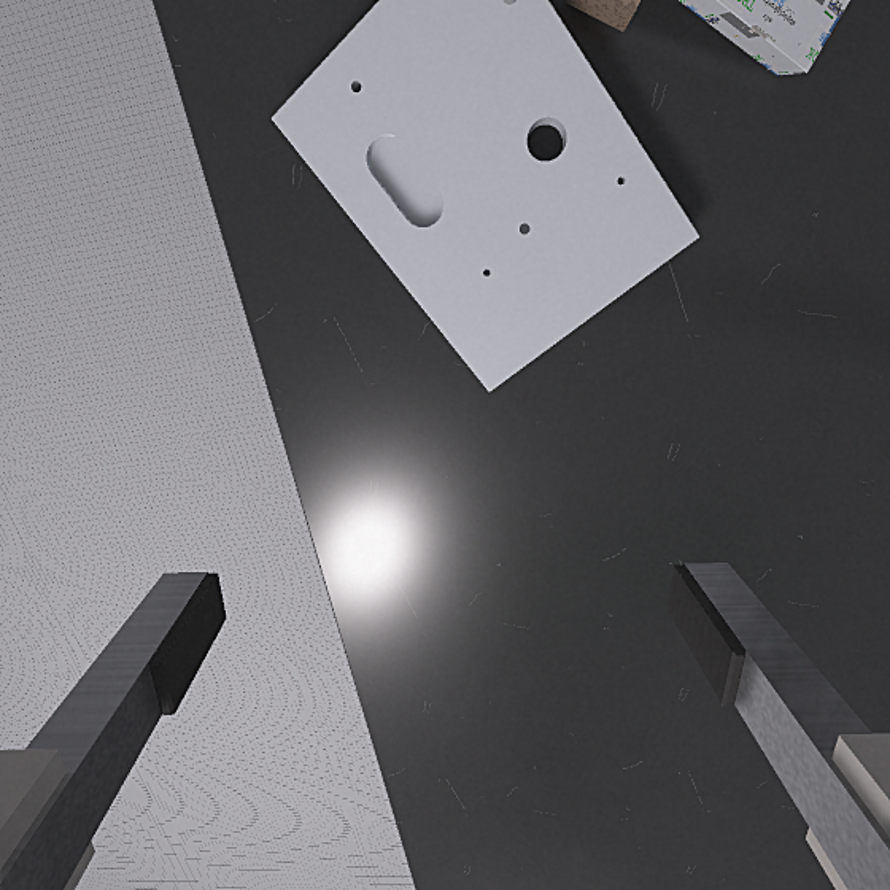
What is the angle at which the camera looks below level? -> Around 68°
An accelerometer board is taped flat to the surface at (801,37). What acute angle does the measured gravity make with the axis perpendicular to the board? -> Around 21°
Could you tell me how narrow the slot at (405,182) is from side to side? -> Around 1.0 inches
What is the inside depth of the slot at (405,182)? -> Around 0.4 inches
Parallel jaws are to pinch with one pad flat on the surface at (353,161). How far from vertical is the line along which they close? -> Around 0°
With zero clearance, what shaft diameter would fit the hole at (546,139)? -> Around 0.9 inches
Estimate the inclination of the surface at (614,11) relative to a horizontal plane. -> Around 90°
